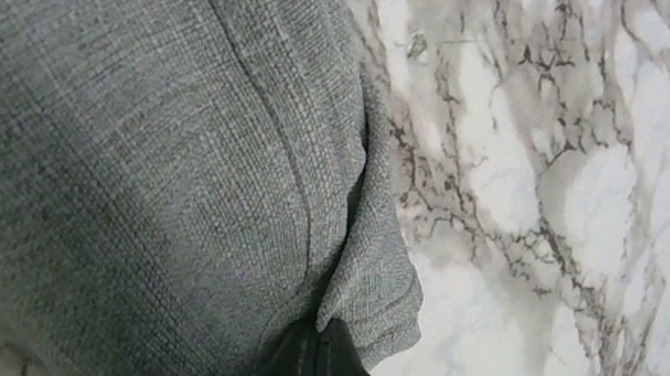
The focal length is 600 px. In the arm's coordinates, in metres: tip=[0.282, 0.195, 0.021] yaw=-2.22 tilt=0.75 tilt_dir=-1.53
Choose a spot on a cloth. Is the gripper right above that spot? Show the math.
Cloth: at (113, 90)
Where the gripper would land: (296, 314)
Error right in the image ~ -0.041 m
Error up in the image ~ 0.063 m
Image right, in the arm's axes = (cos(yaw), sin(yaw)) = (cos(-2.22), sin(-2.22)) = (-0.605, -0.797)
Image up, in the arm's axes = (-sin(yaw), cos(yaw)) = (0.797, -0.605)
Move = error right * image right + error up * image up = -0.041 * (-0.605, -0.797) + 0.063 * (0.797, -0.605) = (0.075, -0.005) m
New position = tip + move = (0.282, 0.195) + (0.075, -0.005) = (0.357, 0.190) m
Length of the move = sqrt(0.075**2 + (-0.005)**2) = 0.075 m
Lined up (within 0.02 m)? 0.075 >= 0.02, so no
